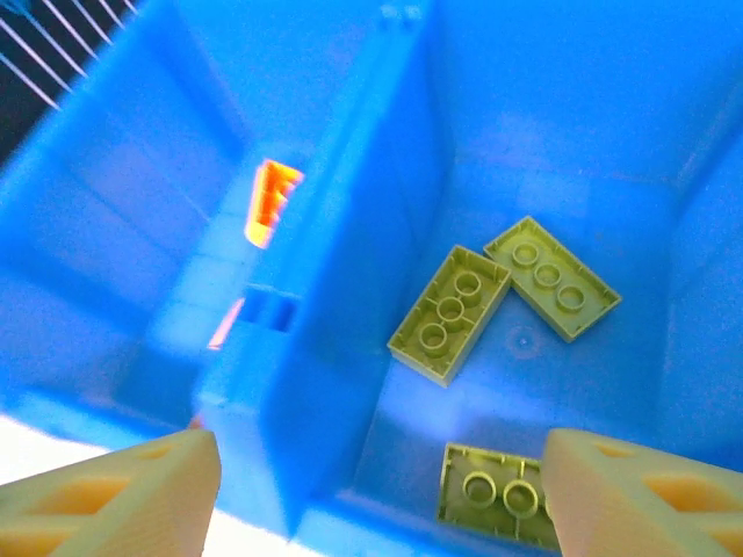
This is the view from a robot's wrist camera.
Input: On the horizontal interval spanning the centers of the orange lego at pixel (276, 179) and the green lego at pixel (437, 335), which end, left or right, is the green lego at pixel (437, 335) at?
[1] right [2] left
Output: 1
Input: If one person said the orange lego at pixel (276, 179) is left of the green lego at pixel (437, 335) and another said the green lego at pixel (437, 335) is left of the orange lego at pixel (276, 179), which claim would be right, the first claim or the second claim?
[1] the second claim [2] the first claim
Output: 2
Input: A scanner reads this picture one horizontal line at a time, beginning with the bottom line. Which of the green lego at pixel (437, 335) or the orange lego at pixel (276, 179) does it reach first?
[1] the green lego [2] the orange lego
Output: 1
